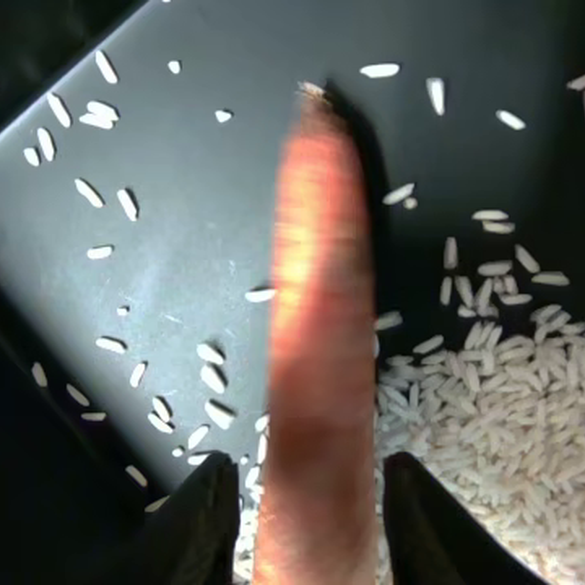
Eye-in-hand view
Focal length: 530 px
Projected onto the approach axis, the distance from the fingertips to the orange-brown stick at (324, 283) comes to 2.6 cm.
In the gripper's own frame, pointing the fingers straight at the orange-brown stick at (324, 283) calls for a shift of 0.5 cm right and 2.7 cm up.
